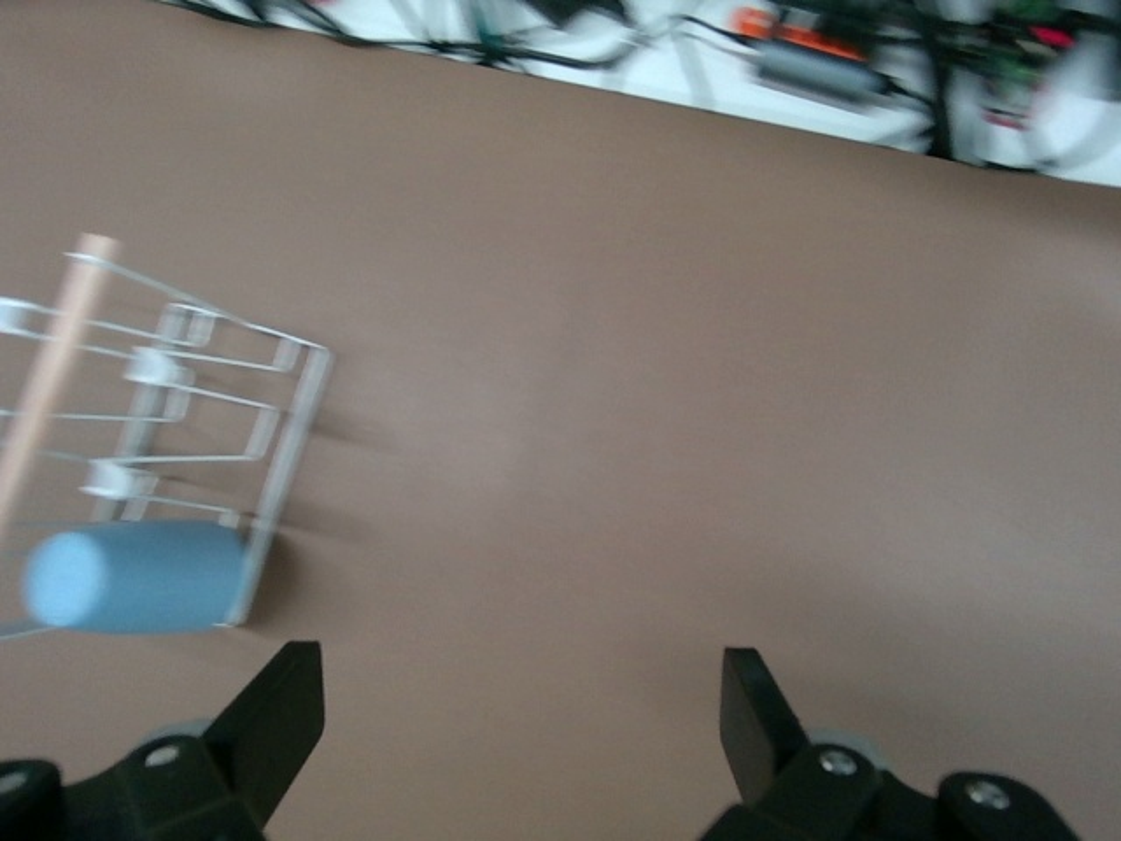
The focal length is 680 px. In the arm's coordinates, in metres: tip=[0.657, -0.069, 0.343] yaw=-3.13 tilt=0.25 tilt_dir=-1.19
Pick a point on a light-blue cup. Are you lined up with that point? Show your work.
Light-blue cup: at (149, 577)
Spot straight below the gripper: (596, 579)
Offset right in the picture ≈ -0.258 m
Offset up in the picture ≈ 0.011 m
Picture right, in the arm's axes = (cos(yaw), sin(yaw)) = (cos(-3.13), sin(-3.13)) = (-1.000, -0.012)
Picture up, in the arm's axes = (-sin(yaw), cos(yaw)) = (0.012, -1.000)
Move = offset right * picture right + offset up * picture up = -0.258 * (-1.000, -0.012) + 0.011 * (0.012, -1.000) = (0.258, -0.008) m
Goal = tip + move = (0.657, -0.069) + (0.258, -0.008) = (0.915, -0.077) m
Length of the move = sqrt(0.258^2 + (-0.008)^2) = 0.258 m
Lined up (within 0.02 m)? 0.258 >= 0.02, so no
